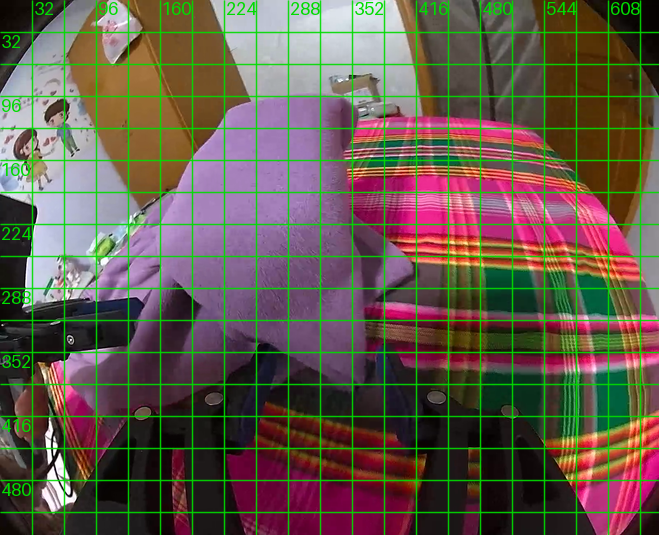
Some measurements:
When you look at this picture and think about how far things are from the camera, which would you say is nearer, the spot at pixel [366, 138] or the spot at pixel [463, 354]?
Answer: The spot at pixel [463, 354].
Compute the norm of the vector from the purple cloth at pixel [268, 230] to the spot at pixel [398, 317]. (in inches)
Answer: Around 3.5 in.
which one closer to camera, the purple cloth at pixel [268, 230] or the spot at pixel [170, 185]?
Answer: The purple cloth at pixel [268, 230].
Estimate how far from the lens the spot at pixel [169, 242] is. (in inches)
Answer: Around 4.4 in.
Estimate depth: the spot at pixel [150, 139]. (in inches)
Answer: Around 35.2 in.
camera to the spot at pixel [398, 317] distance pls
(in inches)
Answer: Around 5.7 in.
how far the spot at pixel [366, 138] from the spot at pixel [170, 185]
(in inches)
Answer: Around 48.0 in.
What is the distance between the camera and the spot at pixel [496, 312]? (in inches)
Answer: Around 4.9 in.
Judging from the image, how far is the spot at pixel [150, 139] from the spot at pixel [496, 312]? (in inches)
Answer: Around 57.5 in.
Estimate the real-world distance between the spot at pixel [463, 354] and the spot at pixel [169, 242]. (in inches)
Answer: Around 6.5 in.
